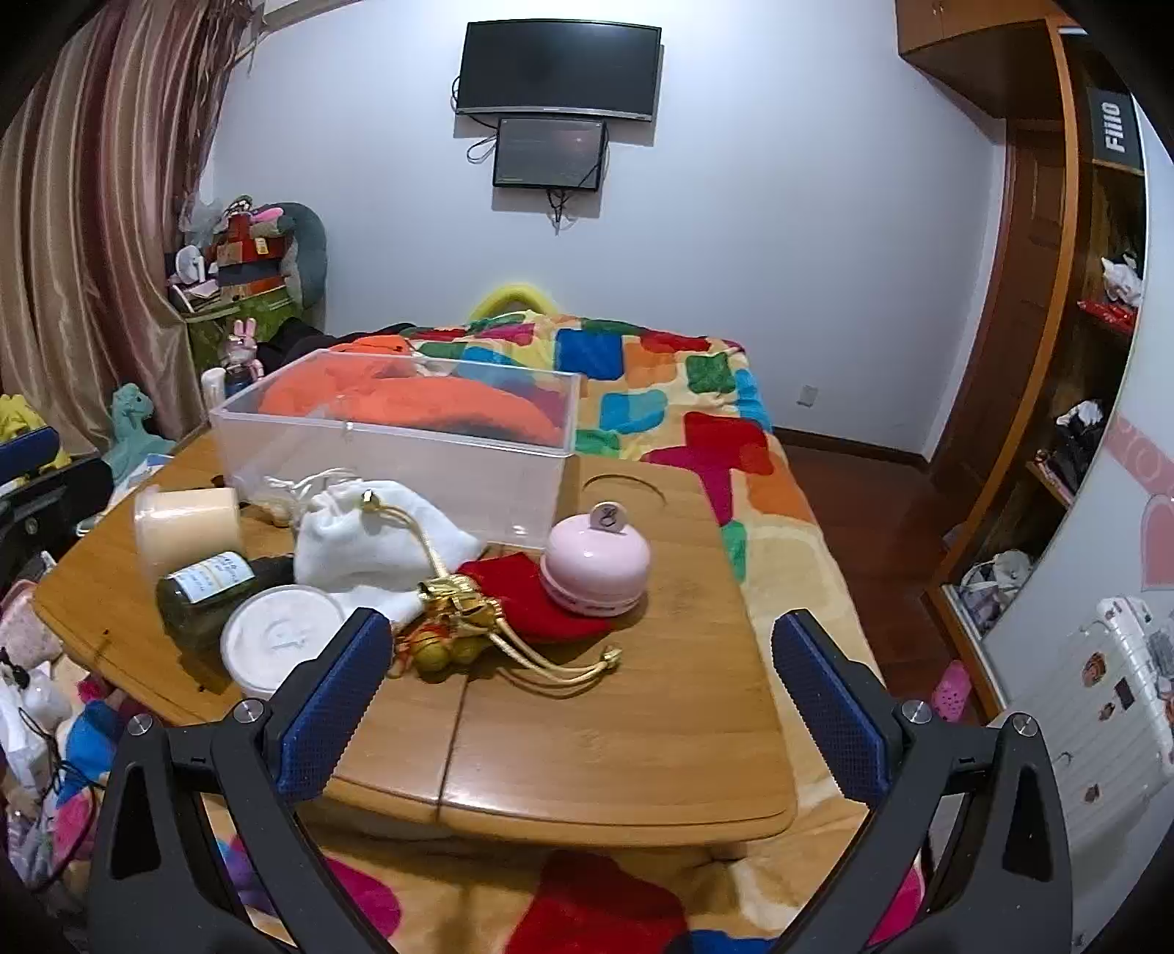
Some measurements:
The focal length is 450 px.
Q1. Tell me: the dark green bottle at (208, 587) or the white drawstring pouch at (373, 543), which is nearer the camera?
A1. The dark green bottle is nearer.

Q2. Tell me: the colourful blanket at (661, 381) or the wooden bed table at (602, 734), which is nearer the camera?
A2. The wooden bed table is nearer.

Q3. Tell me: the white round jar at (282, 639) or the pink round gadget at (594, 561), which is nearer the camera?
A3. The white round jar is nearer.

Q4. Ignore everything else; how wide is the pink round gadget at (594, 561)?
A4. It measures about 6.2 centimeters.

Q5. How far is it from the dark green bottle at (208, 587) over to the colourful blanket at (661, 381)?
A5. It comes to 78.5 centimeters.

